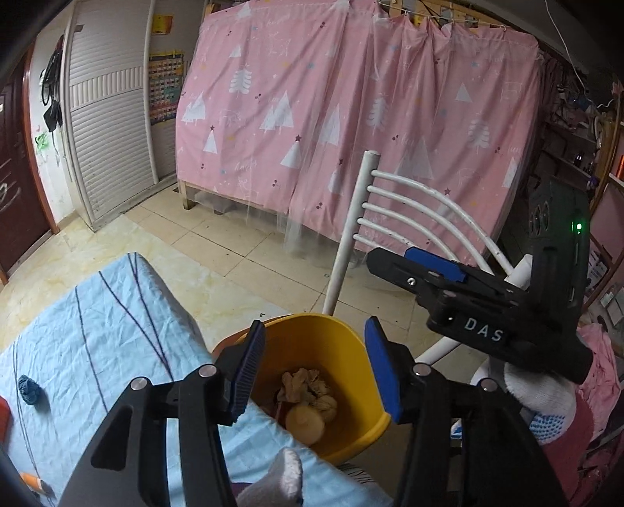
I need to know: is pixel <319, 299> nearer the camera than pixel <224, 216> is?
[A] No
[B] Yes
[B] Yes
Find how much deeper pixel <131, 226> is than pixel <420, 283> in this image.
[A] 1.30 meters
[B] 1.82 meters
[A] 1.30 meters
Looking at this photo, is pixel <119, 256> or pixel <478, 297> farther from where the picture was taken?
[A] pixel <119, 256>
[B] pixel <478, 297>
[A] pixel <119, 256>
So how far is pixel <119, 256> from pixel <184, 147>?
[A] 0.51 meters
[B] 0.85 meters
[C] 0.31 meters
[B] 0.85 meters
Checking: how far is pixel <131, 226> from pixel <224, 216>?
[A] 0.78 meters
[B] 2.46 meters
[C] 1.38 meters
[A] 0.78 meters
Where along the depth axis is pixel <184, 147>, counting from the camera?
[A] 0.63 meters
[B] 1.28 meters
[B] 1.28 meters
